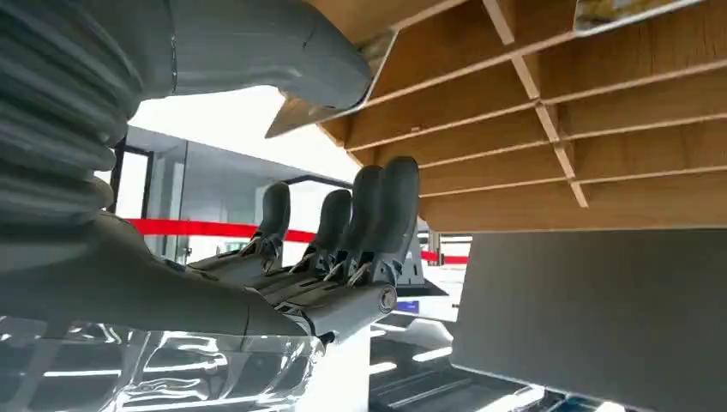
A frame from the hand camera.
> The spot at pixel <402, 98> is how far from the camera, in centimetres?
19.7 cm
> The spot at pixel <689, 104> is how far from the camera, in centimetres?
13.7 cm
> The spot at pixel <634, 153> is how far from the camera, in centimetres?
16.9 cm
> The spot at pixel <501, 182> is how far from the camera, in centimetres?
20.2 cm
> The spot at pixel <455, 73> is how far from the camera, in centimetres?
15.0 cm
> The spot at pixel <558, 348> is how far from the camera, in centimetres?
25.4 cm
